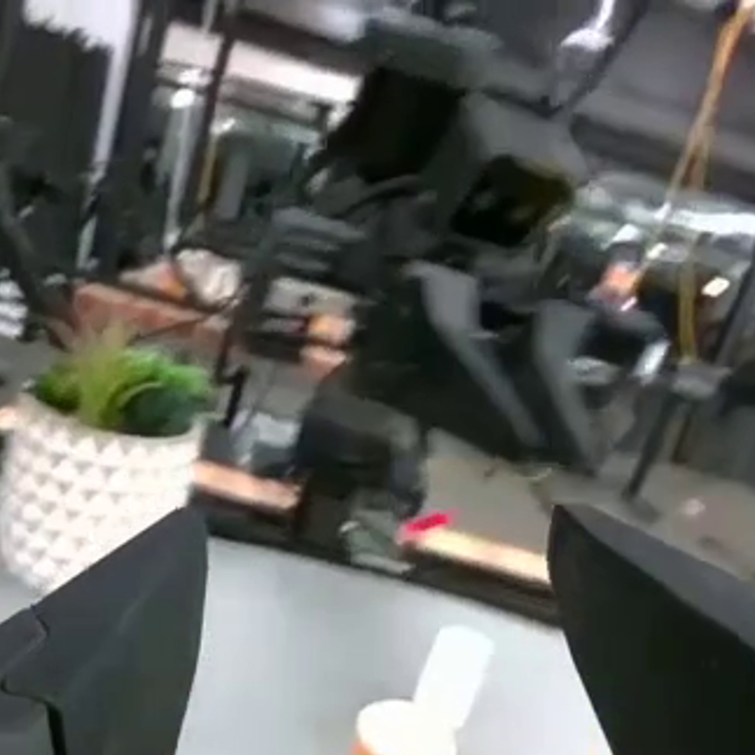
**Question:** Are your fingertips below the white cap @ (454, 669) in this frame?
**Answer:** No.

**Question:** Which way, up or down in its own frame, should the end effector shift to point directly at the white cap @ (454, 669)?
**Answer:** It's down.

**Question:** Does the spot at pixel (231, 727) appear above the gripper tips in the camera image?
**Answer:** No.

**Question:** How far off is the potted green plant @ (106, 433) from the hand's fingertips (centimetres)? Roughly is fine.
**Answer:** Approximately 40 centimetres.

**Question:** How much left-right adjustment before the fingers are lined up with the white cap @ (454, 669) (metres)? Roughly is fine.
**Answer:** Probably 0.08 metres to the right.

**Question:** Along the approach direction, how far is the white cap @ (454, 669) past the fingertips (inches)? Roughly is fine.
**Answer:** Estimated 12 inches.

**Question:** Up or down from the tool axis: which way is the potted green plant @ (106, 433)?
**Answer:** Move down.

